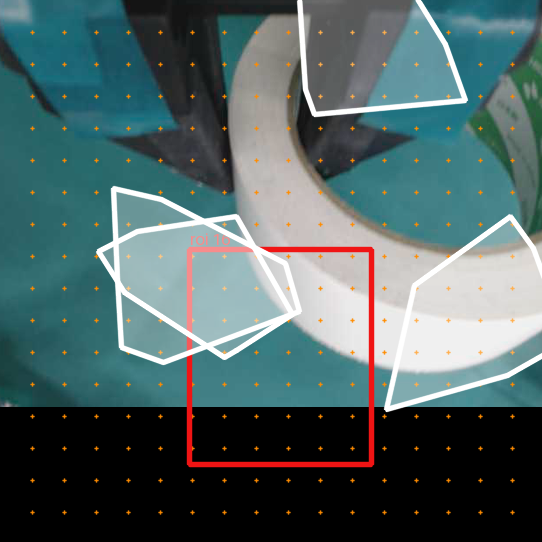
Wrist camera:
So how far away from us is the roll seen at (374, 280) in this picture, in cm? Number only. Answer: 10.4
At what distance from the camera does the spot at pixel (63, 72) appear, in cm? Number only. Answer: 7.6
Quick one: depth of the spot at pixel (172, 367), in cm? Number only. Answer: 35.7
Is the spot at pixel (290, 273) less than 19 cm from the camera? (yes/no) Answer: yes
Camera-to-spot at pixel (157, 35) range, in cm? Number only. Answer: 7.0
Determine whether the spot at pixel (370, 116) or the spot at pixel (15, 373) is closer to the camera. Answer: spot at pixel (370, 116)
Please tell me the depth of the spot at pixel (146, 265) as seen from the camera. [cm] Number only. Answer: 34.8
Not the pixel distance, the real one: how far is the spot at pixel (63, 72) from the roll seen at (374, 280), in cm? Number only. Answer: 6.4
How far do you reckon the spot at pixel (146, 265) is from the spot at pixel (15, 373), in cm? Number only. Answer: 9.6
